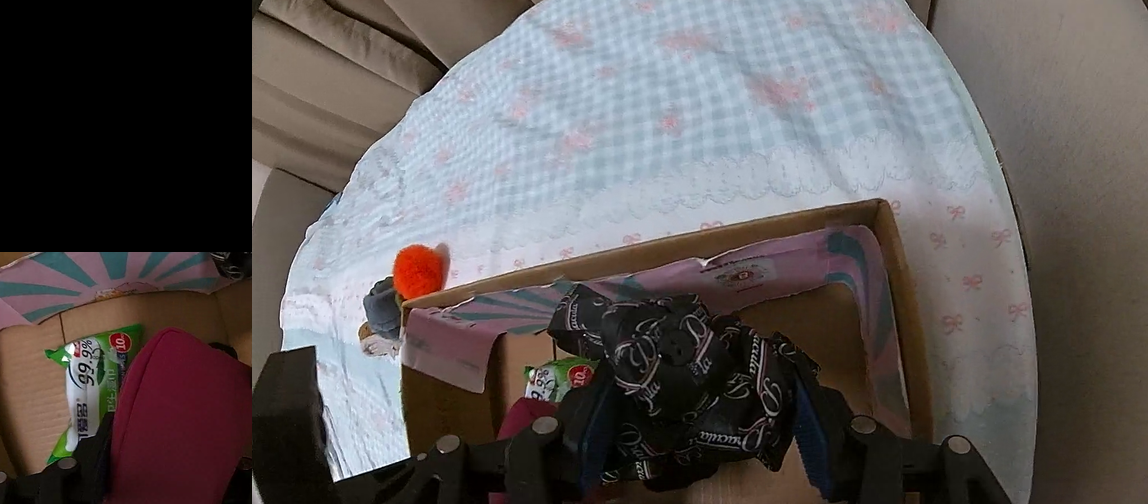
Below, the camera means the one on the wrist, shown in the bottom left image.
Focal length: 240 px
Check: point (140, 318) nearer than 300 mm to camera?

yes

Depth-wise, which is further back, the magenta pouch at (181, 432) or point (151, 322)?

point (151, 322)

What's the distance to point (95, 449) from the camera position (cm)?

~9 cm

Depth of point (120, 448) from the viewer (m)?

~0.08 m

